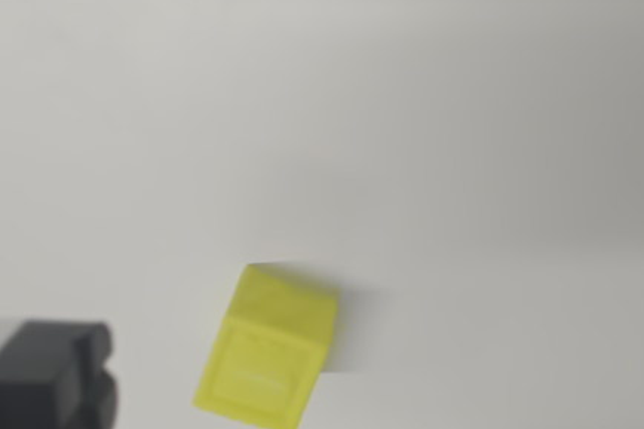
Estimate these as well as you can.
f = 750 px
Operator: I need the width of the yellow cube. [m] Tell me briefly.
Robot: About 0.054 meters across.
Operator: Longest side of the yellow cube — how long in m? Tell me briefly.
Robot: Around 0.079 meters, longest side.
Operator: Give me the range from the camera to the yellow cube. [m] Tell me briefly.
Robot: Looks like 0.374 meters.
